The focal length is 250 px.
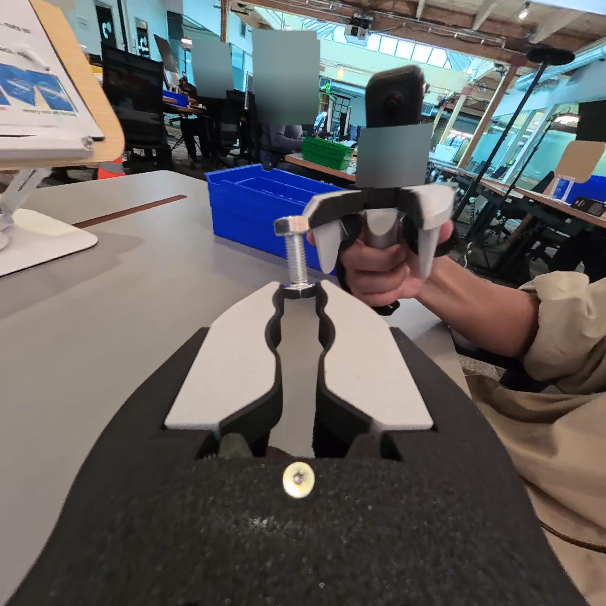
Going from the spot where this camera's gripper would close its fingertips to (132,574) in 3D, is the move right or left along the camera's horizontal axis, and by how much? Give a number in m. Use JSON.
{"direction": "left", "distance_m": 0.024}

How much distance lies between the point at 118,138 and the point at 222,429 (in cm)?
43.7

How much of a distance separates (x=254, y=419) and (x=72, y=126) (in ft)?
1.328

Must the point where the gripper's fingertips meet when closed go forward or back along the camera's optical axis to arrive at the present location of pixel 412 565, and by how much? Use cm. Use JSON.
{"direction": "back", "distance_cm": 10.4}

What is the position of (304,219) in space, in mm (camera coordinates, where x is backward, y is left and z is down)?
(-120, -1, -39)

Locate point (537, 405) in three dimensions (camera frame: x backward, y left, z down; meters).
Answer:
(-0.345, -0.319, 0.139)

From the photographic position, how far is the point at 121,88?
79.79 inches

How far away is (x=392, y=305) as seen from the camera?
0.272 m

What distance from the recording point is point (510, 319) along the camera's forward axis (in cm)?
34.9

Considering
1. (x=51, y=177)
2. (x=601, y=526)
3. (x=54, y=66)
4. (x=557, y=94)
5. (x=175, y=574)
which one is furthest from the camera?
(x=557, y=94)

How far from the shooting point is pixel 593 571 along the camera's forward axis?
0.762 feet

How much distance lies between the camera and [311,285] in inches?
5.01

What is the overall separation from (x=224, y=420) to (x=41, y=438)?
0.199 metres

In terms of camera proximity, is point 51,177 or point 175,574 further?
point 51,177

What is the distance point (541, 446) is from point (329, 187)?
52.7 centimetres

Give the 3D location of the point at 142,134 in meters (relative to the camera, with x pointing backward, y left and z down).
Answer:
(-2.320, 1.462, -1.539)

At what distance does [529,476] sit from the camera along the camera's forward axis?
287 mm

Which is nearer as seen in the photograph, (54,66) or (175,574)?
(175,574)

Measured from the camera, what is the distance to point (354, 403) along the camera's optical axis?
68 mm

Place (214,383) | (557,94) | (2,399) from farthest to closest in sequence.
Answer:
(557,94) > (2,399) > (214,383)

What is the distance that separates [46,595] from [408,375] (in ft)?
0.271

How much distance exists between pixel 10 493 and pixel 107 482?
17.6 cm

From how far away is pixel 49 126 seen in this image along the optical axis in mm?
269

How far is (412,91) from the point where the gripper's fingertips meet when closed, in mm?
186

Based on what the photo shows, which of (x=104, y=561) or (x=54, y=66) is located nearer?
(x=104, y=561)

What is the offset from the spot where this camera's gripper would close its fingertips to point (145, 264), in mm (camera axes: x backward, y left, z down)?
(-210, 218, -45)

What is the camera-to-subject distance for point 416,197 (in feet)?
0.453
